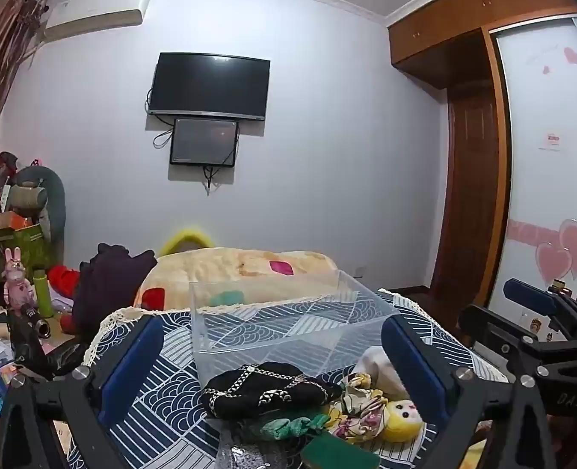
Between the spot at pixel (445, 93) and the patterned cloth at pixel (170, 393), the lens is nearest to the patterned cloth at pixel (170, 393).
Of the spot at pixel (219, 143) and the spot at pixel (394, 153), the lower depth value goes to the spot at pixel (219, 143).
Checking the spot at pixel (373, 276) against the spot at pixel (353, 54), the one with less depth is the spot at pixel (353, 54).
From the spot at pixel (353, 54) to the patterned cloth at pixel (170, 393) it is 7.5 ft.
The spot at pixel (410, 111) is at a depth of 6.4 ft.
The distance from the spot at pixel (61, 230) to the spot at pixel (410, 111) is 9.2 ft.
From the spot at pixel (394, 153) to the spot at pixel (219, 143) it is 4.5 ft.
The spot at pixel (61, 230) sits 3.9 ft from the camera.
